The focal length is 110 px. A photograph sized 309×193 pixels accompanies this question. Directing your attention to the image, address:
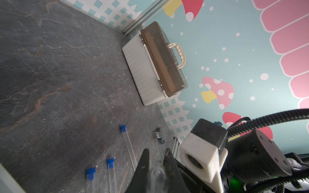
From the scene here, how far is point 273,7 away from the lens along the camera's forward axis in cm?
46.6

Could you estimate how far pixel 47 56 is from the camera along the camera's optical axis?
25.0 cm

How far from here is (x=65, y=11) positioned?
345mm

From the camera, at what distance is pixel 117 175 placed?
0.926 feet

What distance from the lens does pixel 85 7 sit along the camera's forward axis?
1.475 ft

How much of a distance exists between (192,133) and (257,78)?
62.2 centimetres

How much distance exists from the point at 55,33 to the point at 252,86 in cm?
79.8

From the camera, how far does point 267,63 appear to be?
0.503 meters

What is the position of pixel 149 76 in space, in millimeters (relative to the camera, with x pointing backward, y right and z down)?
(-491, -31, -73)

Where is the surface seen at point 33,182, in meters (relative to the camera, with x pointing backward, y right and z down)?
(-0.165, -0.187, 0.128)

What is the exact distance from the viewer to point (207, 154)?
9.7 centimetres

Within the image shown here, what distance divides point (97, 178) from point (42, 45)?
308 millimetres

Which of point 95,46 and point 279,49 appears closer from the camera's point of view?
point 95,46

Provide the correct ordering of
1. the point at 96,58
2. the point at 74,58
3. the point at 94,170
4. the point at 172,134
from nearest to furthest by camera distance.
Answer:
the point at 94,170 → the point at 74,58 → the point at 96,58 → the point at 172,134

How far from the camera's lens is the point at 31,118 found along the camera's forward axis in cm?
18.9

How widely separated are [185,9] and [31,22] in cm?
62.2

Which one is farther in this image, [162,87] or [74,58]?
[162,87]
